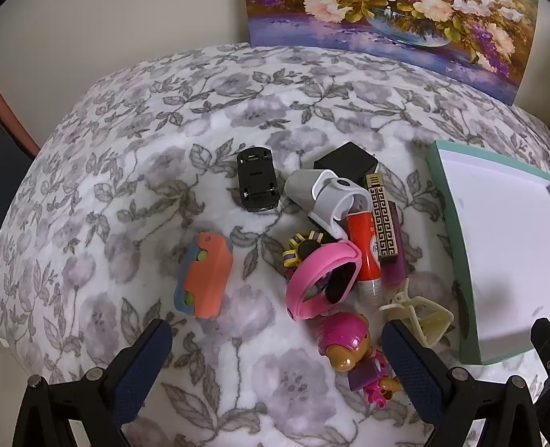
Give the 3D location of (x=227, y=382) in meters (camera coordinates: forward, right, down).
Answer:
(0.162, -0.037, 0.123)

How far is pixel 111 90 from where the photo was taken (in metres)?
0.433

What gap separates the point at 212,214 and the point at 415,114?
0.982ft

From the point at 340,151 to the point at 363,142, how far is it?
0.059 m

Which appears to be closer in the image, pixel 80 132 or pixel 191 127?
pixel 191 127

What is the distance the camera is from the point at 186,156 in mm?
275

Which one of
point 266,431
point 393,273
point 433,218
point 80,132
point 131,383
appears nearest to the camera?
point 131,383

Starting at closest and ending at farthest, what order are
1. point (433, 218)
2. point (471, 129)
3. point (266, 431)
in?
point (266, 431)
point (433, 218)
point (471, 129)

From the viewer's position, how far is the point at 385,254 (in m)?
0.172

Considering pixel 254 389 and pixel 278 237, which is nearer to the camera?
pixel 254 389

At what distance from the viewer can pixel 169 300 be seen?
0.198 meters

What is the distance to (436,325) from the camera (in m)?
0.131

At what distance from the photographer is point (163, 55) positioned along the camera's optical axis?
47.3 cm

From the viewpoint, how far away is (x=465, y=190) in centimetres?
22.0

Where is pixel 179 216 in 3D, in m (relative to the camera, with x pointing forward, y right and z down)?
(0.237, -0.096, -0.008)

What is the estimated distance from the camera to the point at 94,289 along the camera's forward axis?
0.209m

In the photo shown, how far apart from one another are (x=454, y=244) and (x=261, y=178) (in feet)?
0.617

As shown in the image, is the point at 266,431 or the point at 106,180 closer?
the point at 266,431

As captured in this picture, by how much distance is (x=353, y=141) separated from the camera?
0.262 meters

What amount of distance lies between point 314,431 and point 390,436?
65mm

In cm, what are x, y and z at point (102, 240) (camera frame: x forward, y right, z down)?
(23.5, -19.9, 1.4)

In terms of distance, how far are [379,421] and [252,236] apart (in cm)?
19.3

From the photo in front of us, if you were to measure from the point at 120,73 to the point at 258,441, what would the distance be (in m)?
0.780
